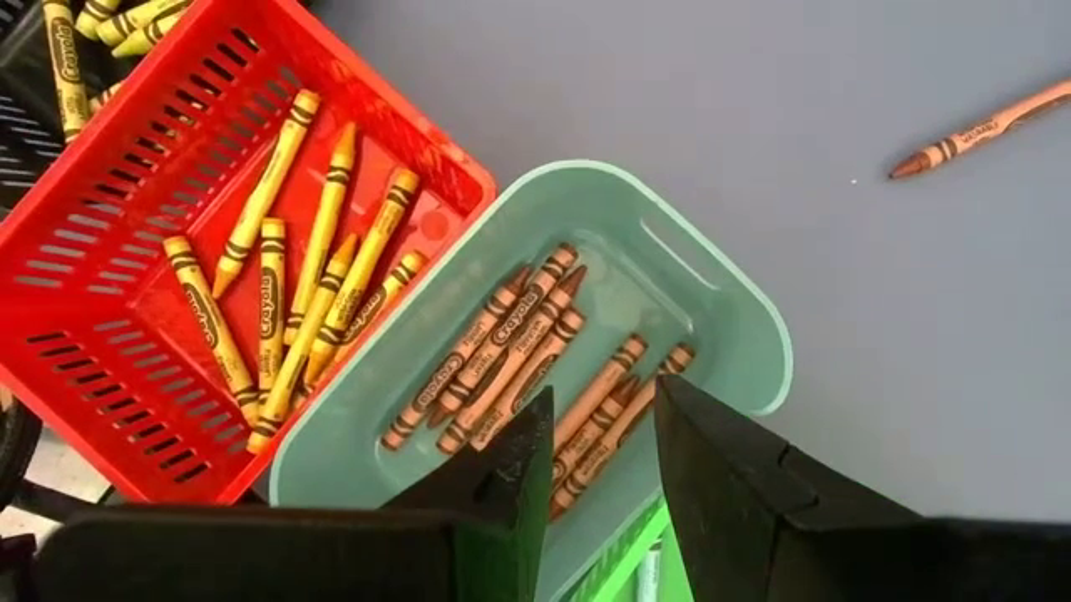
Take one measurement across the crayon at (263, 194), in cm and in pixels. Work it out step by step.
True span ≈ 9.0 cm
Endpoints: (215, 297), (311, 92)
Span in the image = √((311 - 215)² + (297 - 92)²) = 226 px
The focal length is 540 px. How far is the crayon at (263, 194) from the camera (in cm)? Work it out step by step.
Distance from the camera = focal length × true span / span in the image = 540 × 9.0 / 226 = 21.5 cm
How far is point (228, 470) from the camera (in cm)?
19.6
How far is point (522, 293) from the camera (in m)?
0.212
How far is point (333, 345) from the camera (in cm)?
20.8
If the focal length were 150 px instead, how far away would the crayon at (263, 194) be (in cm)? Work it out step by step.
Distance from the camera = focal length × true span / span in the image = 150 × 9.0 / 226 = 6.0 cm
